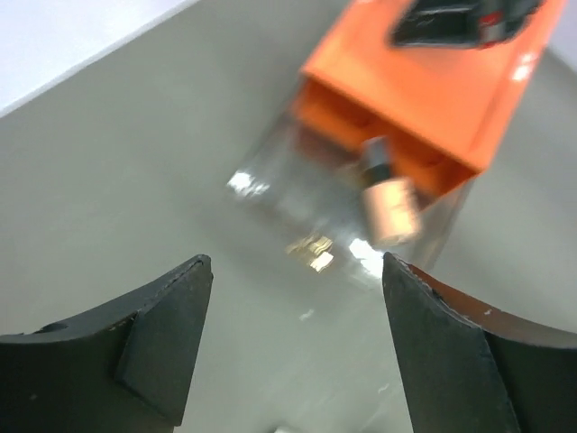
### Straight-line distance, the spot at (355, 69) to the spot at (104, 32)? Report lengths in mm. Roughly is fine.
321 mm

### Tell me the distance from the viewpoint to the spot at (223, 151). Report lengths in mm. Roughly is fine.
414 mm

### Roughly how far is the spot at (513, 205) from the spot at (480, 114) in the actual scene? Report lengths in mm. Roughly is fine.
198 mm

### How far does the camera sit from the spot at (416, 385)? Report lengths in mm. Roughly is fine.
106 mm

